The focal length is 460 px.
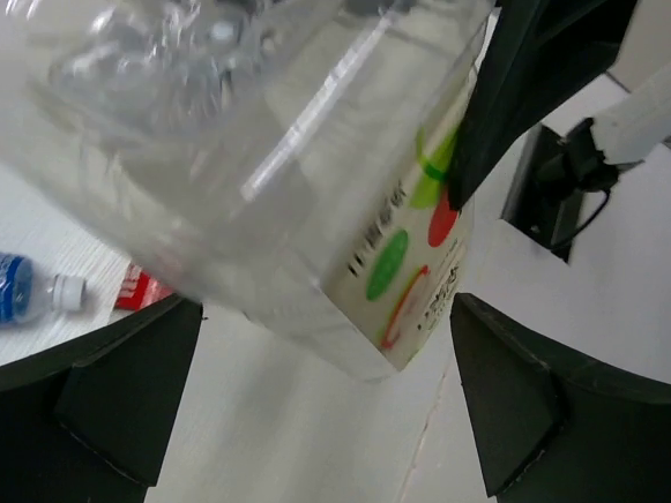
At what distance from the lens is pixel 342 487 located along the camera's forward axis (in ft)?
1.54

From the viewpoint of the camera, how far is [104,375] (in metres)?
0.09

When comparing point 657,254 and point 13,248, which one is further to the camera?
point 657,254

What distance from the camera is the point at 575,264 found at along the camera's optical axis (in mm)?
664

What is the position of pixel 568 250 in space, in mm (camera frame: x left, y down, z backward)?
(-346, -1, -666)

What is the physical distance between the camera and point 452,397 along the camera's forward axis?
53.7cm

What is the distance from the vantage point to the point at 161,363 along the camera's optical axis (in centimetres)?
12.2

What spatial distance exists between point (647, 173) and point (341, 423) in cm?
69.3

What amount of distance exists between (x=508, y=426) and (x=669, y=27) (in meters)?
0.92

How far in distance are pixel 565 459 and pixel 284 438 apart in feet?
1.42

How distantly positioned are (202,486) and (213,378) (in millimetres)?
98

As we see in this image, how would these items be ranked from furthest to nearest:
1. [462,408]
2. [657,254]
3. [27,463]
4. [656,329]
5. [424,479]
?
[657,254] → [656,329] → [462,408] → [424,479] → [27,463]

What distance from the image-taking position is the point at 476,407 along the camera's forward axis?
12.0cm

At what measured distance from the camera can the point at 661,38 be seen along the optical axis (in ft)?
2.46

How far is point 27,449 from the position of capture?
0.07 m

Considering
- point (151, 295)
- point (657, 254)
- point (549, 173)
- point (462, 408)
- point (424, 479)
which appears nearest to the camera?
point (151, 295)

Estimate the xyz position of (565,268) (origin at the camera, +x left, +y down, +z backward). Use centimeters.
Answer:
(-33.5, 2.4, -65.4)

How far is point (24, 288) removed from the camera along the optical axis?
0.39m

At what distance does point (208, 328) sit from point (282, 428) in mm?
128

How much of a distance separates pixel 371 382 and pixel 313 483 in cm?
12.0

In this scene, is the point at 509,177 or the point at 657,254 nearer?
the point at 509,177

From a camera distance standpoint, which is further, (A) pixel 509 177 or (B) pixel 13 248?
(A) pixel 509 177

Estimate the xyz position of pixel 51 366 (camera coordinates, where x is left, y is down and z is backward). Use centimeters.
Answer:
(5.4, 2.2, -8.5)
